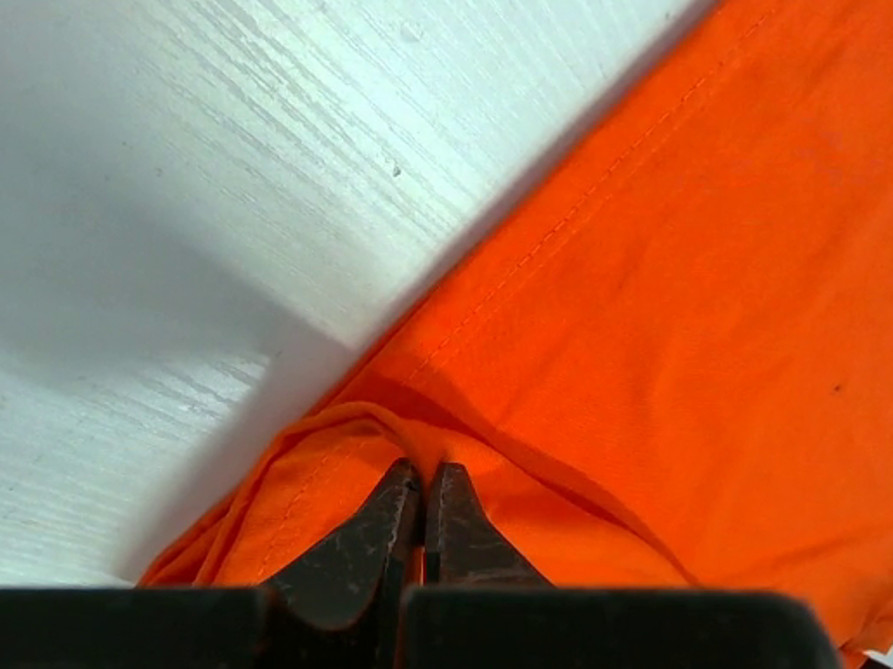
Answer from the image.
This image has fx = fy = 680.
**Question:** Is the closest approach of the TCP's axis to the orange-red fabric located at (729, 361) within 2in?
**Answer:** no

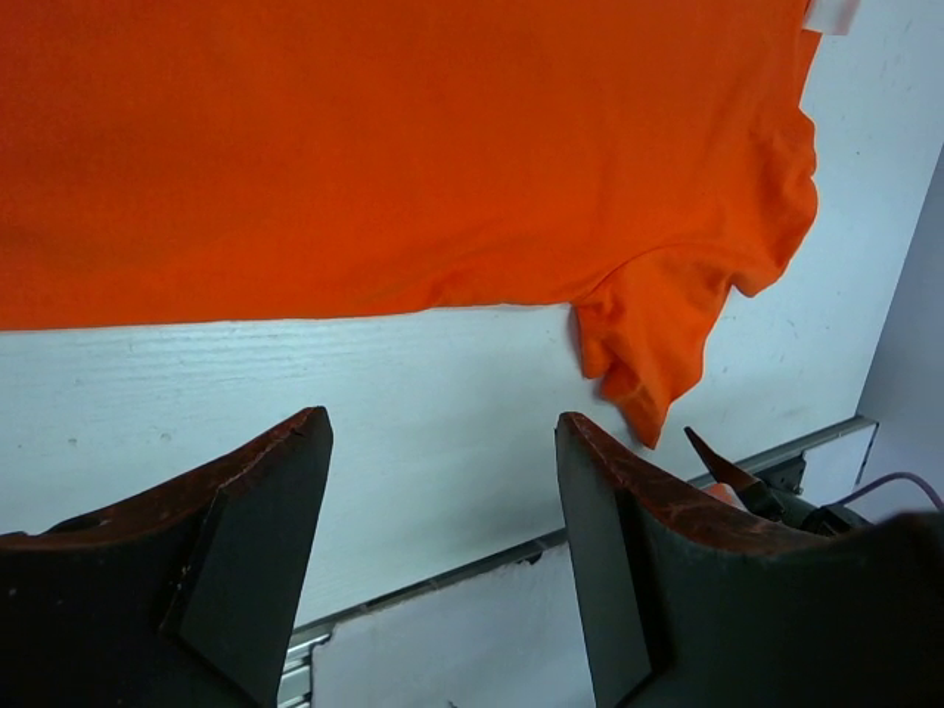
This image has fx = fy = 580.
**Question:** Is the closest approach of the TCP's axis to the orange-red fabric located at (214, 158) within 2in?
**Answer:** no

